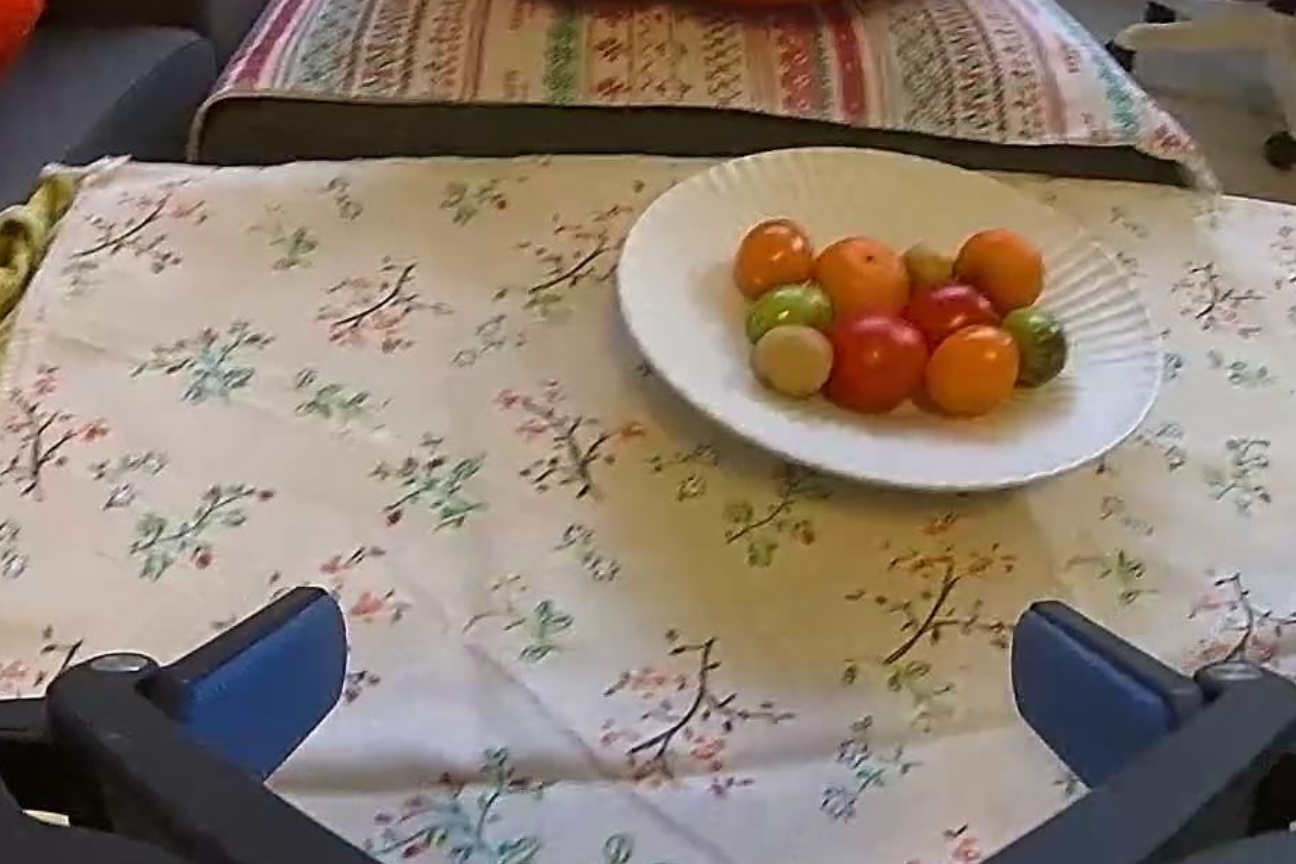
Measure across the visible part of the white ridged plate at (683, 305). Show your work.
Real size: about 21.0 cm
Edge pixels: (623, 253), (1160, 387)
Apparent size = sqrt((1160 - 623)^2 + (387 - 253)^2) = 553 px
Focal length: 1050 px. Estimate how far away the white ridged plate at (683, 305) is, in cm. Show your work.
Depth = focal length * real size / apparent size = 1050 * 21.0 / 553 = 39.9 cm
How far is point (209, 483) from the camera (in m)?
0.338
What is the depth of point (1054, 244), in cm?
43.6
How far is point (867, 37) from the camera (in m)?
0.541
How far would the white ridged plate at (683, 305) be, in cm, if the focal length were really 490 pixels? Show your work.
Depth = focal length * real size / apparent size = 490 * 21.0 / 553 = 18.6 cm
